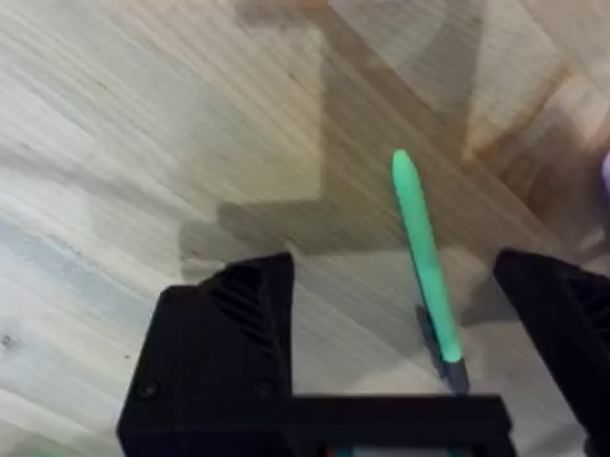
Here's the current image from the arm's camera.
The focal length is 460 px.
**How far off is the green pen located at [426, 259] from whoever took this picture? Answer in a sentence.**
The camera is separated from the green pen located at [426, 259] by 20.5 cm.

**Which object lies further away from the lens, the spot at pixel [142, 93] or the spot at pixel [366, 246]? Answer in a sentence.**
Of the spot at pixel [142, 93] and the spot at pixel [366, 246], the one with the larger depth is the spot at pixel [366, 246].

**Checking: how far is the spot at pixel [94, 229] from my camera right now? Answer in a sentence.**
Seen from the camera, the spot at pixel [94, 229] lies at a depth of 18.9 cm.

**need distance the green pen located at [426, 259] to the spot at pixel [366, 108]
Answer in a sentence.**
The spot at pixel [366, 108] lies at a distance from the green pen located at [426, 259] of about 7.2 cm.

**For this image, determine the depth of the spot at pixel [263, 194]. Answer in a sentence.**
The spot at pixel [263, 194] has a depth from the camera of 19.0 cm.

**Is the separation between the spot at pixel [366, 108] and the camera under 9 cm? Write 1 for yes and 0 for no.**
0

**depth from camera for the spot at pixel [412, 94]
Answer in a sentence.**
The range from the camera to the spot at pixel [412, 94] is 17.9 cm.

